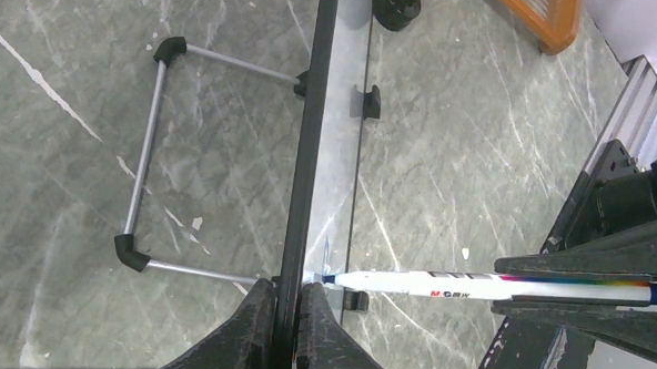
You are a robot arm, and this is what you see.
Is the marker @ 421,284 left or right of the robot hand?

Right.

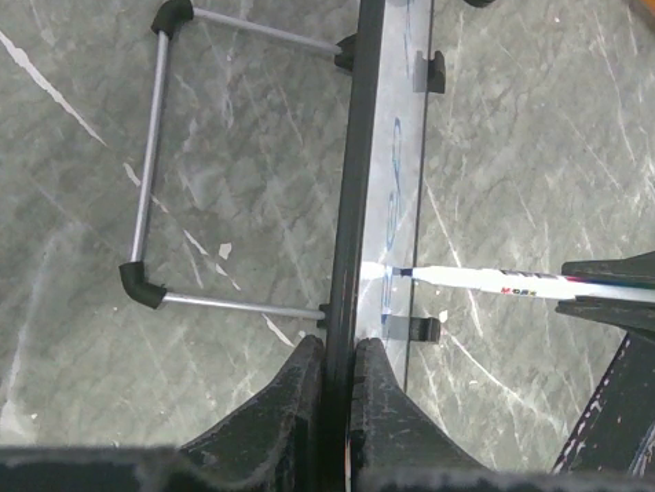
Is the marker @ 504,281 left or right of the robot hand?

Right.

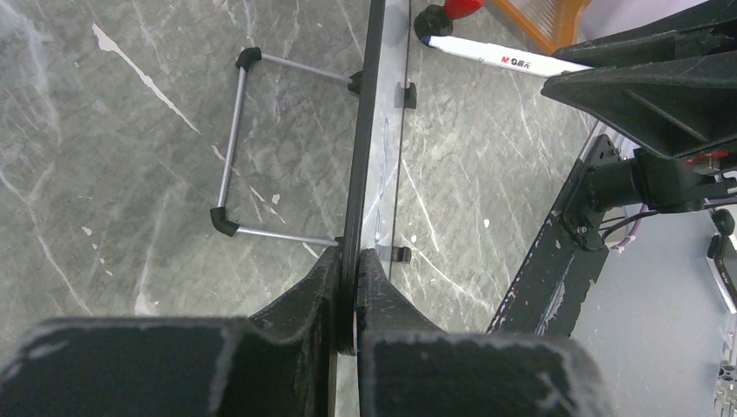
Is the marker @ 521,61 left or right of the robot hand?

Right.

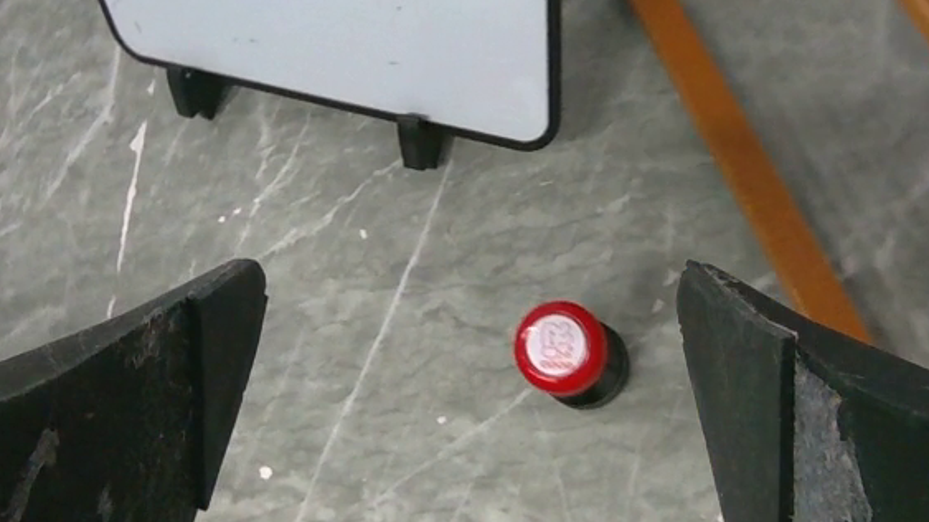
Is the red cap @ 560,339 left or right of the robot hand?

Right.

